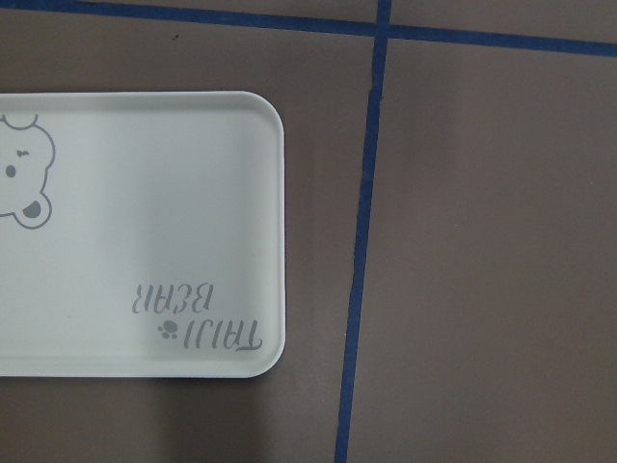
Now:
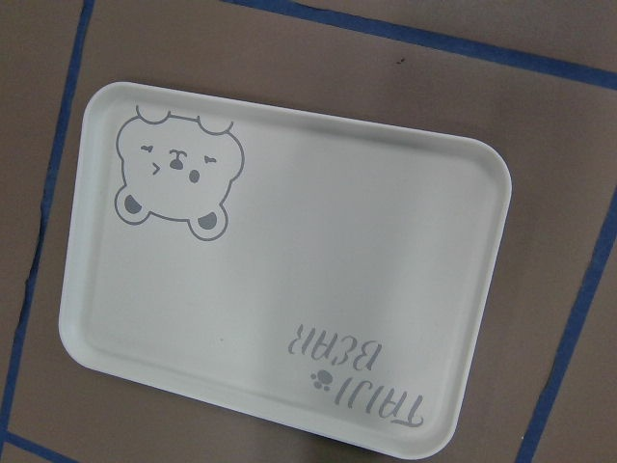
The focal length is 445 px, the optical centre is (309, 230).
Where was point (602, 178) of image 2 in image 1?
[354, 107]
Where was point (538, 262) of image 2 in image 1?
[322, 185]
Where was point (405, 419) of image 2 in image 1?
[247, 344]
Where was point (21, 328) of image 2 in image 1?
out of view
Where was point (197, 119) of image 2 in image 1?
[2, 118]
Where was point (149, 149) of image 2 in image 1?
out of view
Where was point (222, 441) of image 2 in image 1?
[90, 411]
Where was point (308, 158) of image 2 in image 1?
[113, 134]
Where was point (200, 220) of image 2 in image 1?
[24, 211]
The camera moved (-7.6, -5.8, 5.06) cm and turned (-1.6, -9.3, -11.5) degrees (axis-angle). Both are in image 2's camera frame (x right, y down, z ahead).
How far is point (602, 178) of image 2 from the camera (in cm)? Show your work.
Same point in image 1: (354, 107)
Lens distortion: small
With the camera's turn undone = (354, 107) rotated by (1.6, 9.3, 11.5) degrees = (455, 108)
Disparity in x = 455 − 602 = -147 px
Pixels from centre = 455 − 309 = 146 px
Depth = (focal length × move right − pixels from centre × move ahead) ÷ disparity = (445 × (-7.6) − 146 × 5.06) ÷ (-147) = (-3382 − 738.76) ÷ (-147) = -4120.76 ÷ (-147) = 28.0 cm
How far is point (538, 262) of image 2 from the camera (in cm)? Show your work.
Same point in image 1: (322, 185)
Lens distortion: small
With the camera's turn undone = (322, 185) rotated by (1.6, 9.3, 11.5) degrees = (405, 182)
Disparity in x = 405 − 538 = -133 px
Pixels from centre = 405 − 309 = 96 px
Depth = (focal length × move right − pixels from centre × move ahead) ÷ disparity = (445 × (-7.6) − 96 × 5.06) ÷ (-133) = (-3382 − 485.76) ÷ (-133) = -3867.76 ÷ (-133) = 29.1 cm
